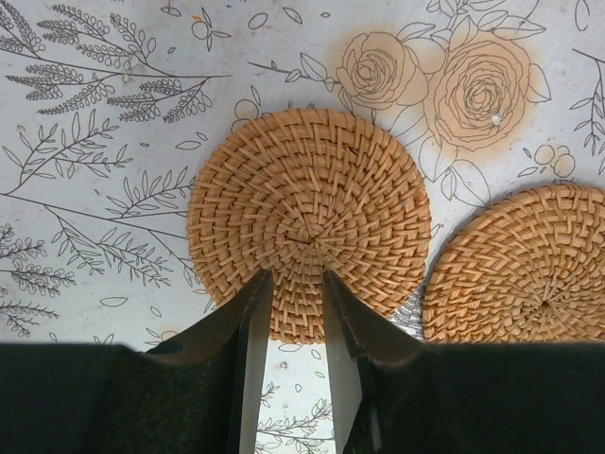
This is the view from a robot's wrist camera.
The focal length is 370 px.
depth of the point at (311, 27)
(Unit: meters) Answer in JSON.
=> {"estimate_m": 0.127}
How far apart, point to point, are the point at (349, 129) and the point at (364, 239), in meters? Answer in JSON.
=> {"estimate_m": 0.044}
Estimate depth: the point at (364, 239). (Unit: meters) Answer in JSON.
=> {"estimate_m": 0.147}
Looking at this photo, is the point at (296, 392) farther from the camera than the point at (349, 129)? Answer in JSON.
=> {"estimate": true}
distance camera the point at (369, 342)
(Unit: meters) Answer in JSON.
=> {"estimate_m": 0.077}
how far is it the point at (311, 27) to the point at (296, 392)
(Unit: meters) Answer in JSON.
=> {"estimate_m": 0.157}
